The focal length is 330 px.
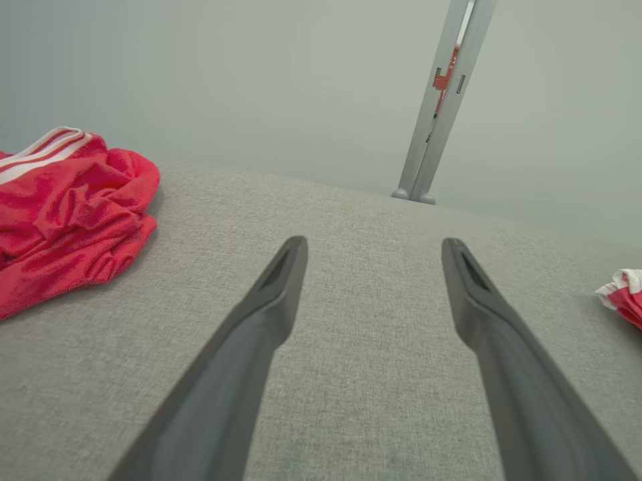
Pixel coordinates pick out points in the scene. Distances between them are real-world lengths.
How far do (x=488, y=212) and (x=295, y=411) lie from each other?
0.722m

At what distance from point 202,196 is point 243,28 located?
40.6 cm

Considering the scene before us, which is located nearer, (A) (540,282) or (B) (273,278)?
(B) (273,278)

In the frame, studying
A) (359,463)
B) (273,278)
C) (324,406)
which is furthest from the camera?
(324,406)

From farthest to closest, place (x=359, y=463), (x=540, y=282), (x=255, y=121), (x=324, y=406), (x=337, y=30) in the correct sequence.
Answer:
(x=255, y=121)
(x=337, y=30)
(x=540, y=282)
(x=324, y=406)
(x=359, y=463)

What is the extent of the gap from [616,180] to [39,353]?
989 mm

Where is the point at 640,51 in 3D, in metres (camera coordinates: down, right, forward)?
(-0.363, 0.605, 0.515)

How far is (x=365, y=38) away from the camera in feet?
1.863

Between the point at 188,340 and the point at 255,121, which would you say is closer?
the point at 188,340

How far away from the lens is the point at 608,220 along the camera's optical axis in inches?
28.65

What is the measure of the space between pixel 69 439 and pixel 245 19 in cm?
63.0

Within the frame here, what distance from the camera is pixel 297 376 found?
0.194m

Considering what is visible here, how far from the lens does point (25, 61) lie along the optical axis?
0.642 m

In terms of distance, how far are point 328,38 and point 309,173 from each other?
0.268 m

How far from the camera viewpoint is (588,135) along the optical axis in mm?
618

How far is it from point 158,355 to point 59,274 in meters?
0.082

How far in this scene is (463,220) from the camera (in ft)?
1.244

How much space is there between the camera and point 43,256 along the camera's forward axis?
8.40 inches

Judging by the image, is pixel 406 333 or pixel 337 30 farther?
pixel 337 30

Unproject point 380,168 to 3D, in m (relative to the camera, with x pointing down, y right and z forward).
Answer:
(-0.161, 0.133, 0.709)

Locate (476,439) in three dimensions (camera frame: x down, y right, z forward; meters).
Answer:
(0.111, 0.086, 0.172)

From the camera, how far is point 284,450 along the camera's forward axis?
164 millimetres

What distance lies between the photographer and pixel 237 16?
56.9 centimetres
